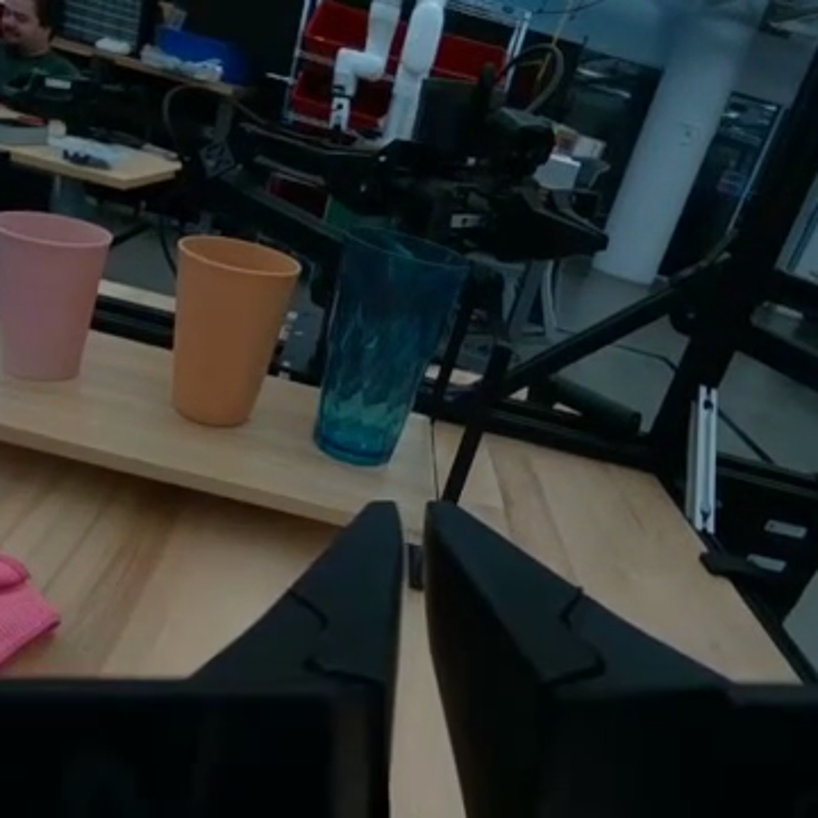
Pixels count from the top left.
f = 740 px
1. Between the claim that the pink cup at (51, 248) is further left than the orange-brown cup at (239, 276) and the claim that the orange-brown cup at (239, 276) is further left than the pink cup at (51, 248), which is correct, the first claim or the second claim?
The first claim.
2. If the pink cup at (51, 248) were knocked directly away from the orange-brown cup at (239, 276), would it slide toward the right or left edge of the picture?
Left.
